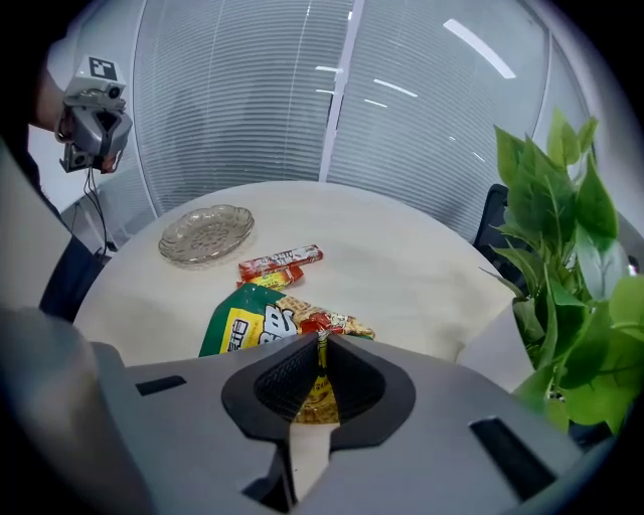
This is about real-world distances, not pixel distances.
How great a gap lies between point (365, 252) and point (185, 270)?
28.7cm

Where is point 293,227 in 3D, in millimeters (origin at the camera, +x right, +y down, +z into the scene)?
(-57, -60, 287)

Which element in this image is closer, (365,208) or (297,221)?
(297,221)

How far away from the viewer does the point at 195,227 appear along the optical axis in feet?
0.74

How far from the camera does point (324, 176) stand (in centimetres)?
60.3

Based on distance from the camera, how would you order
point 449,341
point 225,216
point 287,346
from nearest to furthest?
point 287,346
point 449,341
point 225,216

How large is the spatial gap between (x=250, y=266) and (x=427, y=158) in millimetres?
799

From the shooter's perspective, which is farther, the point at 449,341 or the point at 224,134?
the point at 224,134

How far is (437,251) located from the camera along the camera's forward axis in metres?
0.32

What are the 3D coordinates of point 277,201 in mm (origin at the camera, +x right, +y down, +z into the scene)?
(-117, -146, 366)

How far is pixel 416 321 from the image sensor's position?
0.17m

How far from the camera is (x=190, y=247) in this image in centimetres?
19.0

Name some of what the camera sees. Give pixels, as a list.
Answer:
- green packet (243, 327)
- small yellow-orange packet (320, 395)

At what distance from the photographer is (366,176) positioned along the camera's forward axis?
1.994ft

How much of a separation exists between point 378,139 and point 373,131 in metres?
0.04

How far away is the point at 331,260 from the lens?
236 millimetres

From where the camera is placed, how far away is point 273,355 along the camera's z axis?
7.3cm

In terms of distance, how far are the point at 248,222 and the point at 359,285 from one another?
0.21 metres
